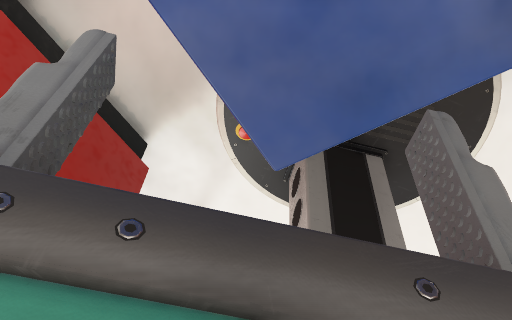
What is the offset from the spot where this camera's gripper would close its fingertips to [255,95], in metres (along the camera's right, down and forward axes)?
(-0.005, -0.005, 0.035)

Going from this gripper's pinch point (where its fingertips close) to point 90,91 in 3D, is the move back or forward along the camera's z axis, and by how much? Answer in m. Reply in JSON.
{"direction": "back", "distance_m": 0.027}

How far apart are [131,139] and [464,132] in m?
0.82

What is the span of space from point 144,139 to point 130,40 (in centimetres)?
30.7

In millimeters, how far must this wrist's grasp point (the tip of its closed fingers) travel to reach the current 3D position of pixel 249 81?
33

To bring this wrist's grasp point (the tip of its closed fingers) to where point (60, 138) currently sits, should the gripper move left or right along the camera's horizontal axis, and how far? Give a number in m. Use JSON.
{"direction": "left", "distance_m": 0.057}

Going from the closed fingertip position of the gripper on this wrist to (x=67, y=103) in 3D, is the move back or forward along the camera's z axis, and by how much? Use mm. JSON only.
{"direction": "back", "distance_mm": 44}

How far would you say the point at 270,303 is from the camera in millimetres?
67

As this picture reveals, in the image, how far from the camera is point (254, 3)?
17.3cm

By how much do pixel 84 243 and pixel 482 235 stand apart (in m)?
0.10

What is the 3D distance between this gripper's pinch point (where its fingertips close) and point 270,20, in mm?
35

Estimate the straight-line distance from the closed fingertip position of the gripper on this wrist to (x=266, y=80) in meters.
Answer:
0.03

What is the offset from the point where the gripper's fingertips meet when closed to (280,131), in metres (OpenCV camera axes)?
(0.006, 0.010, 0.045)

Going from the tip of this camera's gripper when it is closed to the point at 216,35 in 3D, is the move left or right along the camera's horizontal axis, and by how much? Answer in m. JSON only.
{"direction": "left", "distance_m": 0.021}

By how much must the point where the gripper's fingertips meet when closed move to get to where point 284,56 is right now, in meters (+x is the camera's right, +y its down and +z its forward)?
(0.007, -0.020, 0.023)

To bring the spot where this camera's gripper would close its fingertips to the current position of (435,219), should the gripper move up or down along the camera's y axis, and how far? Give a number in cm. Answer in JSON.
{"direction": "down", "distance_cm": 4.1}

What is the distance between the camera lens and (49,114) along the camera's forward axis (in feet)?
0.36

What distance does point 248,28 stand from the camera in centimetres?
18.0

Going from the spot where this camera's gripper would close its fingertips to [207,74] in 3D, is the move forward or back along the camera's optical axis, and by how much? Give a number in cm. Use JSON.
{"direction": "forward", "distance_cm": 3.0}

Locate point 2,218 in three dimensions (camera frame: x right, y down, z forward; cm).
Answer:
(-3.8, 0.9, 6.8)
